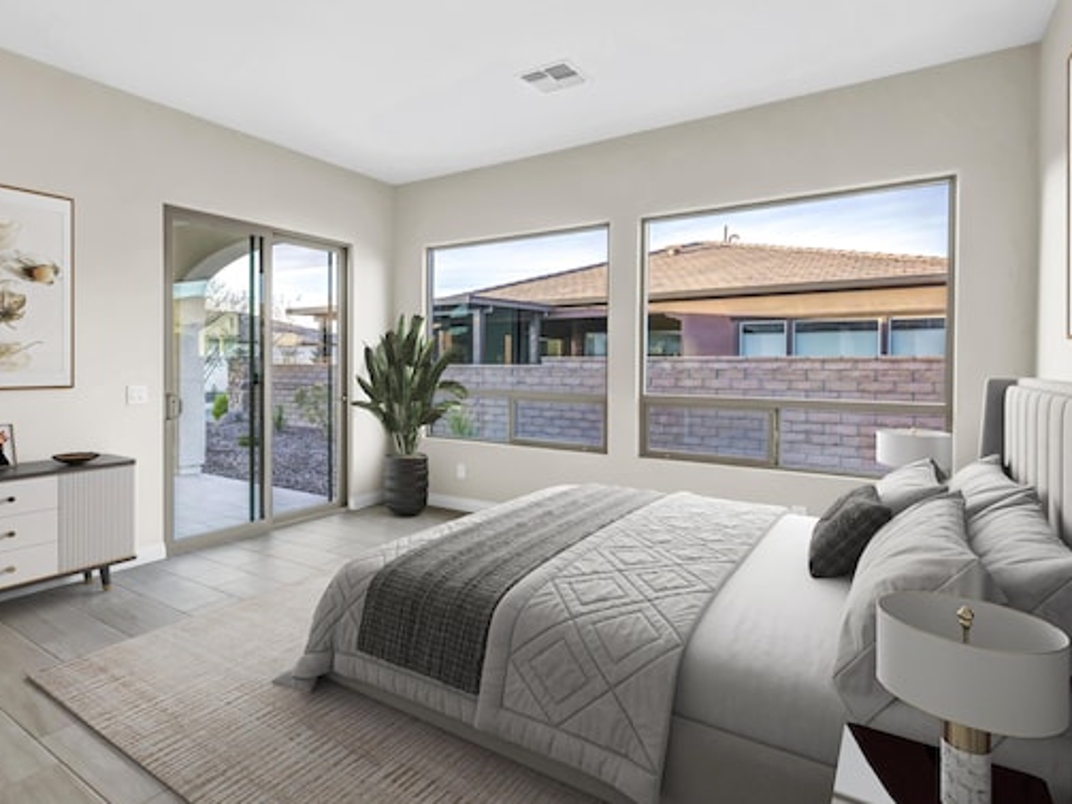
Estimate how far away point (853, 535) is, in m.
2.264
